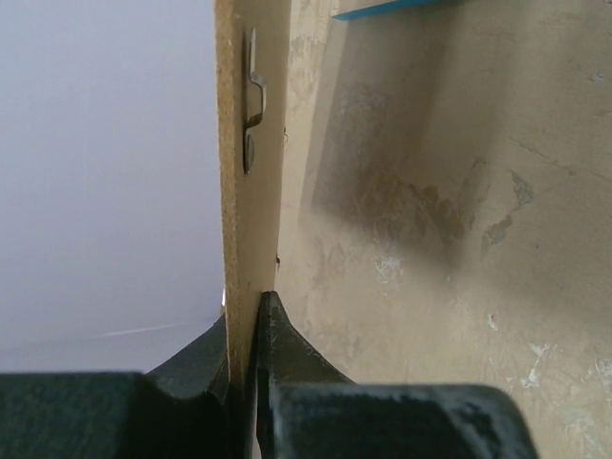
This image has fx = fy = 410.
[request] Depth reading at the spot at (450, 241) in metres? Just the number.
[reply] 0.372
[request] Need depth of the spot at (172, 343) from the camera. Answer in metres. Just the number.
[reply] 0.686
[request] Who is nearer to the camera, the spot at (562, 66) or the spot at (461, 364)?
[reply] spot at (562, 66)
[request] Give me the depth of the spot at (544, 386). Answer in metres. Just the number.
[reply] 0.313
[request] Quick check: how far is the spot at (450, 241) from the spot at (396, 194) in metres? Just the number.
[reply] 0.076
